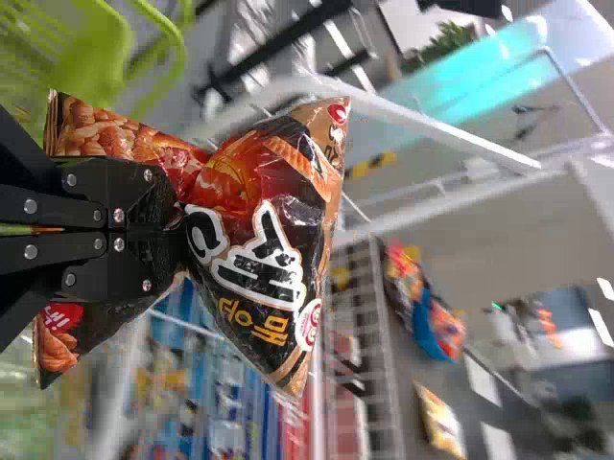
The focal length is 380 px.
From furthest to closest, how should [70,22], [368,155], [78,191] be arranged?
[368,155] → [70,22] → [78,191]

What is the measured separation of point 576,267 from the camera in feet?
5.595

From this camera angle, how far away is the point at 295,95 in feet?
1.188

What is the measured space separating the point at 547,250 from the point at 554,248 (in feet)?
0.097

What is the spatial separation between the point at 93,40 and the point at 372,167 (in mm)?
1766

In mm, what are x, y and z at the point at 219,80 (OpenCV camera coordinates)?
(-499, -800, 2044)

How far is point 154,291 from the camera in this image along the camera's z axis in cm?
15.6

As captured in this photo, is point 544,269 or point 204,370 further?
point 544,269

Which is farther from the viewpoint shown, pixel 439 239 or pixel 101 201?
pixel 439 239

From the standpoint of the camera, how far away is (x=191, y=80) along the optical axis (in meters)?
1.992

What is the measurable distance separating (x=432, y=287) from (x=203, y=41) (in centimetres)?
185.7

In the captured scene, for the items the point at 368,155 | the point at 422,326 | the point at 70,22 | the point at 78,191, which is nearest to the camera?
the point at 78,191

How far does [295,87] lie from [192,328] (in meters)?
0.286

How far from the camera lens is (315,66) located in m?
3.698

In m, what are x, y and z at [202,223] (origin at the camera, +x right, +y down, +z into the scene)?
(-0.049, -0.002, 0.173)

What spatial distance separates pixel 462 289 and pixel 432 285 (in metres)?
0.396

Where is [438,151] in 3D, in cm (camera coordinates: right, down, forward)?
(63.3, -37.9, 187.4)

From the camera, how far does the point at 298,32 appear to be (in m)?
1.873

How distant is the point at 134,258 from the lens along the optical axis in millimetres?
143

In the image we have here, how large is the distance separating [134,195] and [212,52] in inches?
93.91

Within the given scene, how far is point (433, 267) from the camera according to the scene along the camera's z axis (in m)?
1.726

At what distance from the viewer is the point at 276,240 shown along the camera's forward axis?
0.550 feet

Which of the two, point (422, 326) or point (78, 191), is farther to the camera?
point (422, 326)
